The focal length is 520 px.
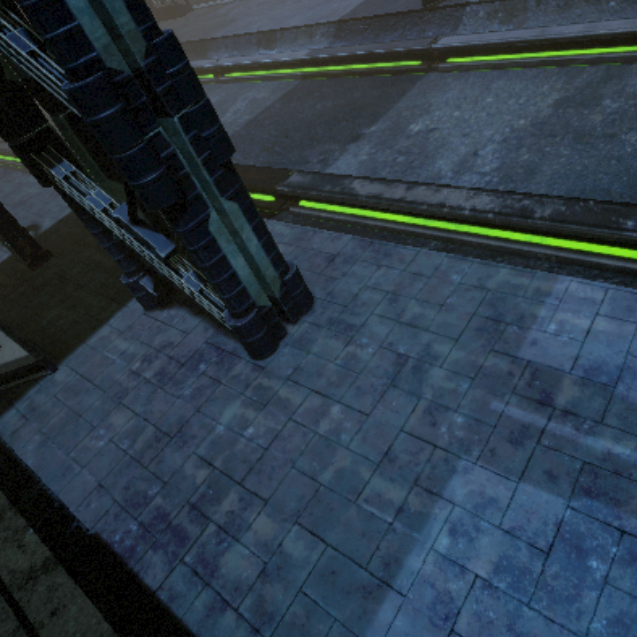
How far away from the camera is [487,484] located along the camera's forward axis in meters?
4.60

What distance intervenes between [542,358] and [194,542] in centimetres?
391

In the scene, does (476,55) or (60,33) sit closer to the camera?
(60,33)

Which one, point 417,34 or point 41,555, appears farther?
point 417,34

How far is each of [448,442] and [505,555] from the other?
1.11 metres

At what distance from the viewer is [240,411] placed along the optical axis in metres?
6.33

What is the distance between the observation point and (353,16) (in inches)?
658

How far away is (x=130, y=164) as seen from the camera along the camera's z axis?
4.85m

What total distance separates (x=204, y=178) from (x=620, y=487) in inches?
190

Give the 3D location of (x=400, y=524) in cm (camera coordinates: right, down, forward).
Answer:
(74, 179, 468)

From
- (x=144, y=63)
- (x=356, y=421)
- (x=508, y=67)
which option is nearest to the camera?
(x=144, y=63)

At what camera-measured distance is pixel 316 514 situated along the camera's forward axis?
5.06 m

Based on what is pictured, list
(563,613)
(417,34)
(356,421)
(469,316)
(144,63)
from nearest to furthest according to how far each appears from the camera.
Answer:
(563,613) → (144,63) → (356,421) → (469,316) → (417,34)

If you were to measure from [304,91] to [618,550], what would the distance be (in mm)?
15756

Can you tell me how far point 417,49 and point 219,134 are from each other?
424 inches

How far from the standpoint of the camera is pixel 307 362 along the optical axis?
6443 mm

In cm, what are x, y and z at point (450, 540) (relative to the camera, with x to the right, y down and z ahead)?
(112, 184, 442)

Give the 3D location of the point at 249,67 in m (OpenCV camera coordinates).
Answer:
(-2.52, -9.47, 18.93)

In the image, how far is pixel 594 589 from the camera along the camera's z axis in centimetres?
379

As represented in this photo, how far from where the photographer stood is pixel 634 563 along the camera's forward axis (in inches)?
149

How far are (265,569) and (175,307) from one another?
4.55 m

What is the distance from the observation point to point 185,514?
5641 millimetres

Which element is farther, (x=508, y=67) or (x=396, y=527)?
(x=508, y=67)
